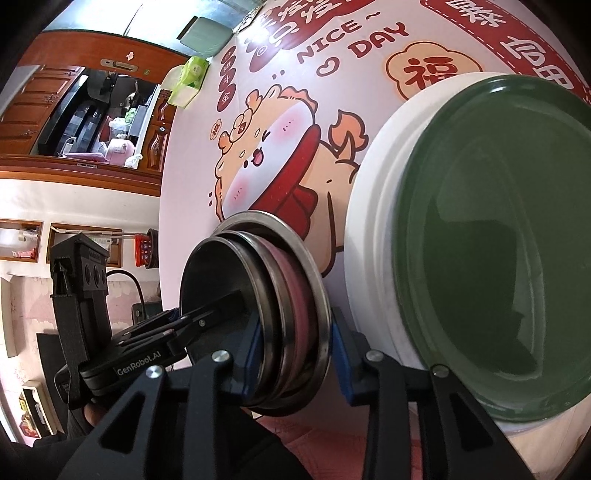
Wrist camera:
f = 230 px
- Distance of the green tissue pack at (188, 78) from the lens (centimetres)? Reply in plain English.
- The z-distance from the camera to the green tissue pack at (188, 78) is 38.8 cm.
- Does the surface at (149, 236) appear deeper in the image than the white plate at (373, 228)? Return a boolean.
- true
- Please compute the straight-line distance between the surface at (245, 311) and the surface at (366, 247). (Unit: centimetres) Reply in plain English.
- The estimated distance from the surface at (366, 247) to the surface at (245, 311) is 10.5 cm.
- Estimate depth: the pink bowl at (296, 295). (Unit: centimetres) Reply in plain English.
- The pink bowl at (296, 295) lies at roughly 11.2 cm from the camera.
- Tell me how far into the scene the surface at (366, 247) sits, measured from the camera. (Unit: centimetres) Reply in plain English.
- The surface at (366, 247) is at a depth of 12.8 cm.
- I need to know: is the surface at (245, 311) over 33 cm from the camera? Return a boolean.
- false
